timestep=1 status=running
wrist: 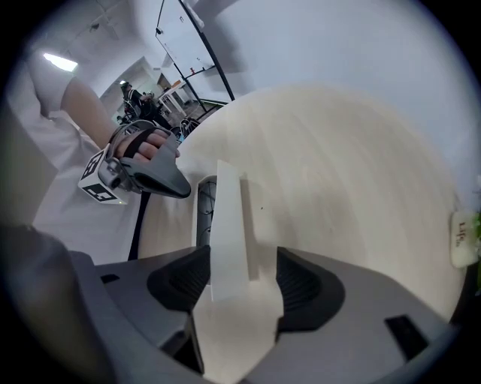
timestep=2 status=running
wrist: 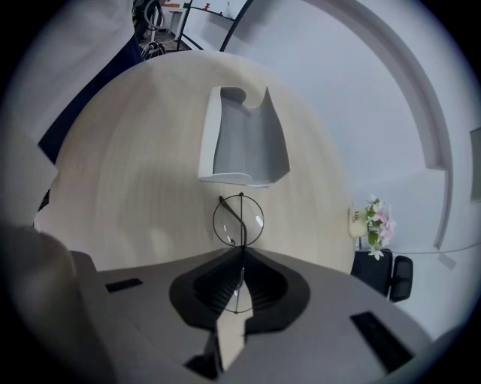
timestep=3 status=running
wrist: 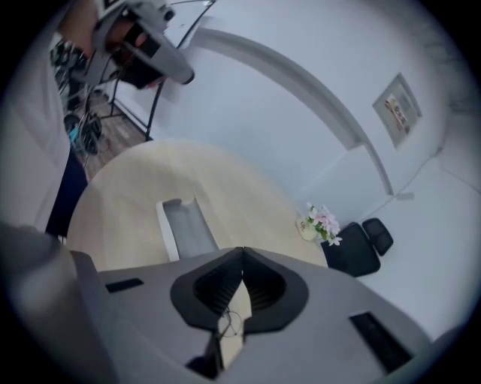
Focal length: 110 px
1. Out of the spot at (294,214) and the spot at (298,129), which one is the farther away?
I'd go with the spot at (298,129).
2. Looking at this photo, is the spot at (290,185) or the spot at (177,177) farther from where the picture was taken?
I'd go with the spot at (290,185).
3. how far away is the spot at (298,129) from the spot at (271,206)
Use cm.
I get 69.2 centimeters.
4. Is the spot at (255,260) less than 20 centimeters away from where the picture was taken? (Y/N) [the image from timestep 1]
Y
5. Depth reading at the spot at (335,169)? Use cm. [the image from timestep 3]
It's 75.2 centimeters away.
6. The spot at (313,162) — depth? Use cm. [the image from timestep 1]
Approximately 16.7 centimeters.
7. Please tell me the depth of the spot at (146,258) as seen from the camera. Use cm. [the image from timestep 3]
I'd say 14.7 centimeters.
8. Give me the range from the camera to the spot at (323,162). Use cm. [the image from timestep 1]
Depth: 16.0 centimeters.
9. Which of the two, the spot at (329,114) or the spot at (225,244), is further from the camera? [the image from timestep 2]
That would be the spot at (329,114).
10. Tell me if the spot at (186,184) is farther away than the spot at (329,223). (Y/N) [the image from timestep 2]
N
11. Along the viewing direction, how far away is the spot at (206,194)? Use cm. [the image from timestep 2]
I'd estimate 12.4 centimeters.
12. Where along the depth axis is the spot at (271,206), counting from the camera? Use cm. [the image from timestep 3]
Maybe 51.7 centimeters.
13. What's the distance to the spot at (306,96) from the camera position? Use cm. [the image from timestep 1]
Depth: 24.4 centimeters.
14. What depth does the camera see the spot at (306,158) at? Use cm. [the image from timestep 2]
24.6 centimeters or so.
